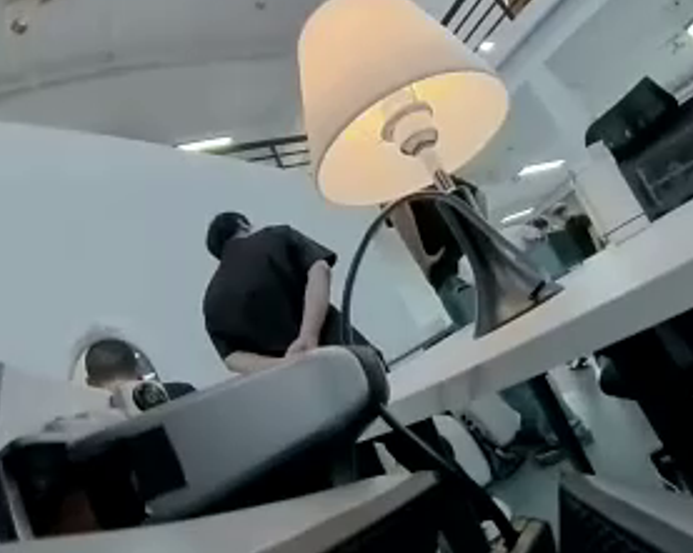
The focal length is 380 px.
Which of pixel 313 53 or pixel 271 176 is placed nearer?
pixel 313 53

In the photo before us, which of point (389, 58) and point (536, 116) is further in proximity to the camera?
point (536, 116)

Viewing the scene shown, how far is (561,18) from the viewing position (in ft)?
7.957

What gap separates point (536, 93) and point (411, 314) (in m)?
2.349

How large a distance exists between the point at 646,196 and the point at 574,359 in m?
1.228

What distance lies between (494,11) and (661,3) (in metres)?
1.647

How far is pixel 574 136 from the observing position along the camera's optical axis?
2752 mm

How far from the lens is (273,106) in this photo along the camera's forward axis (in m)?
6.422

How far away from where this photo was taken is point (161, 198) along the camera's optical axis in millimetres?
2324

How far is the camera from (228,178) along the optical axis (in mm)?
2535

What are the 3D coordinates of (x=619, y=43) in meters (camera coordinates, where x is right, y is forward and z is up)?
(2.399, 2.684, 2.363)

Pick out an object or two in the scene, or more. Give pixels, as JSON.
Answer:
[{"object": "small dark block", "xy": [519, 549]}]

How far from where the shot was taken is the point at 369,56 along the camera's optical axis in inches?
11.80

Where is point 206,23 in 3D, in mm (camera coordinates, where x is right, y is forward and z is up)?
(-2076, 4834, 3282)

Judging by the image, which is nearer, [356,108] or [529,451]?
[356,108]

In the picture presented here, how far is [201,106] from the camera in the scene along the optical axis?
241.25 inches

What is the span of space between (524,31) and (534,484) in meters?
3.409

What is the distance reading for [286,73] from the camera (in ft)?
19.172
